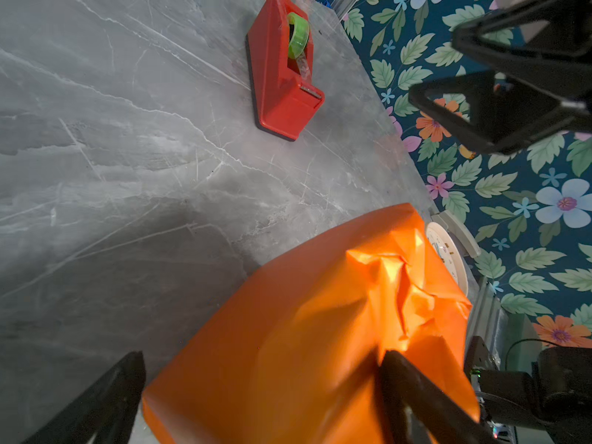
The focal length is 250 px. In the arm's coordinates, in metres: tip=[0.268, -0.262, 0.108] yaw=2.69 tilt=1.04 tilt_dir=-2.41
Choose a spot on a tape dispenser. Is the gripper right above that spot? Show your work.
Tape dispenser: pixel (276, 96)
Going straight down, the gripper lands at: (261, 369)
Error right in the picture ~ 0.060 m
Error up in the picture ~ 0.248 m
Picture right, in the arm's axes = (cos(yaw), sin(yaw)) = (cos(2.69), sin(2.69)) = (-0.900, 0.436)
Picture up, in the arm's axes = (-sin(yaw), cos(yaw)) = (-0.436, -0.900)
Move = error right * picture right + error up * picture up = 0.060 * (-0.900, 0.436) + 0.248 * (-0.436, -0.900) = (-0.162, -0.197) m
Target = tip + move = (0.268, -0.262) + (-0.162, -0.197) = (0.106, -0.459) m
Length of the move = sqrt((-0.162)**2 + (-0.197)**2) = 0.255 m
Lined up (within 0.02 m)? 0.255 >= 0.02, so no
